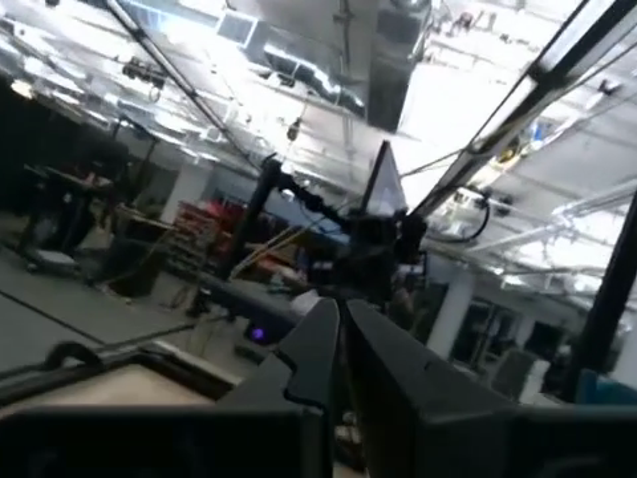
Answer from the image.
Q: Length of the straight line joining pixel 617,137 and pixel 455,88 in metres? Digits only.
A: 1.36
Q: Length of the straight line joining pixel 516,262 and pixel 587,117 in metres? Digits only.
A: 1.69
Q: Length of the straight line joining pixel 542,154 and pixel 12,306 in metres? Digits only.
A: 4.66
